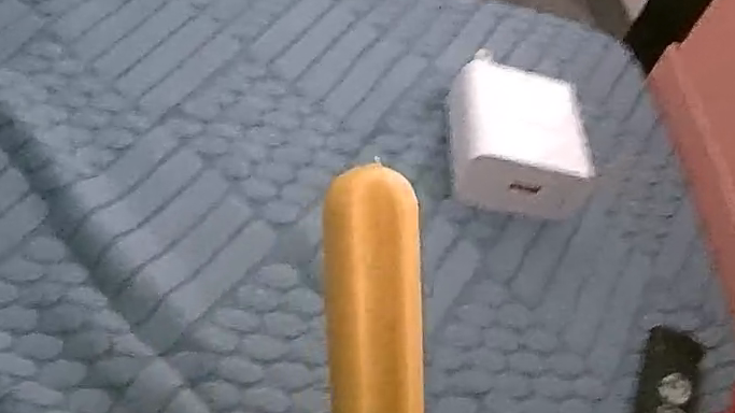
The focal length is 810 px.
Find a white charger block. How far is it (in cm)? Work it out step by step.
Position in the image: (517, 133)
Opposite edges: (449, 138), (584, 131)
Size in pixels = √((584 - 449)² + (138 - 131)²) = 135 px
Physical size ≈ 5.5 cm
Distance from the camera = focal length · physical size / size in pixels = 810 · 5.5 / 135 = 33.0 cm
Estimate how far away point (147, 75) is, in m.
0.298
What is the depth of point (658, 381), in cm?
28.2
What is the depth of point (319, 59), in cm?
33.2
